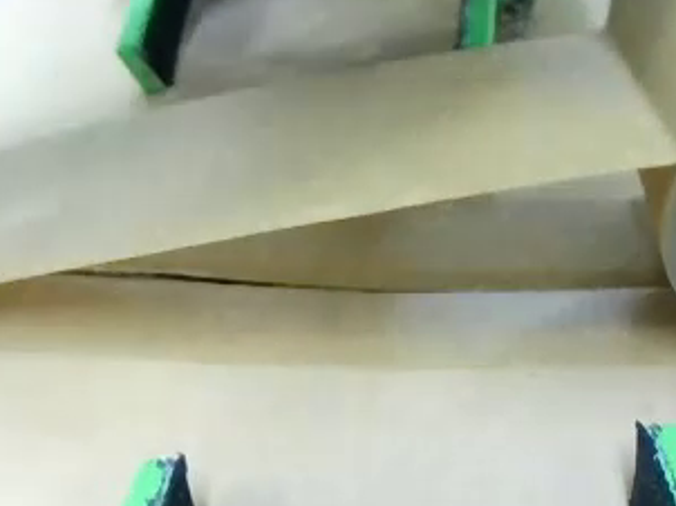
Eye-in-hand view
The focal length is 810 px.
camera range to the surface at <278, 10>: 244 millimeters
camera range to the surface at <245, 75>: 228 millimeters
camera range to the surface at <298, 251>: 189 millimeters
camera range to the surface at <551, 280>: 178 millimeters
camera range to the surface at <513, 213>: 189 millimeters
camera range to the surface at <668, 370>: 161 millimeters
